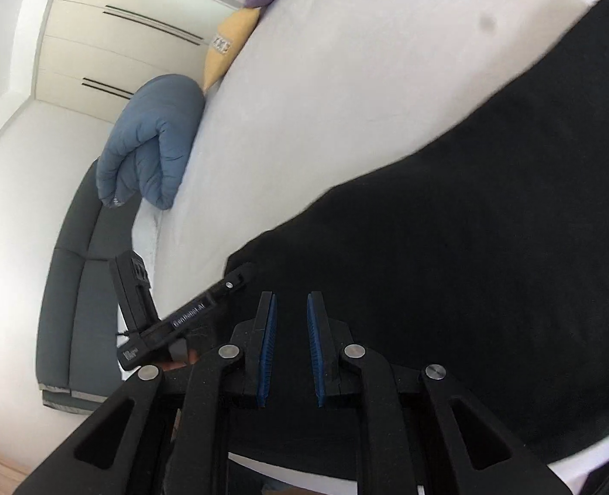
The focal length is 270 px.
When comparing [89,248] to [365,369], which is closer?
[365,369]

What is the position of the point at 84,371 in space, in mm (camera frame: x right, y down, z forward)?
(-1409, 831, 1156)

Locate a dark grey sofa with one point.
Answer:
(84,278)

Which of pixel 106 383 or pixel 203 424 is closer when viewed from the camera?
pixel 203 424

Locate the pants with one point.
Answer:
(493,256)

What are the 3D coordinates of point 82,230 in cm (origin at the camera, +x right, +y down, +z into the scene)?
(-167.2, -10.4, 151.4)

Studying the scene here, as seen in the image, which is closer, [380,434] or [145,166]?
[380,434]

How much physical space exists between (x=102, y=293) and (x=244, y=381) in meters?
1.94

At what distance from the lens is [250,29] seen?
0.84 meters

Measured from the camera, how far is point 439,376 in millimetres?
71

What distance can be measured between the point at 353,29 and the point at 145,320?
0.47 meters

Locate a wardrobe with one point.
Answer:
[119,41]

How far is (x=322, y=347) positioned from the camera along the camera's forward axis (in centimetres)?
9.0

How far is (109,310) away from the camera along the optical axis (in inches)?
55.67

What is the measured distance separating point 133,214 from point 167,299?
138.4cm

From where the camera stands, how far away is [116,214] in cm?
172.3

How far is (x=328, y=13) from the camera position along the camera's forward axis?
1.090 feet

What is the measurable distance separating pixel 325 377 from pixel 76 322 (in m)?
1.96

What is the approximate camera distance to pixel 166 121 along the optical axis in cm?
91.9

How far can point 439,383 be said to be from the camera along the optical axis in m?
0.07
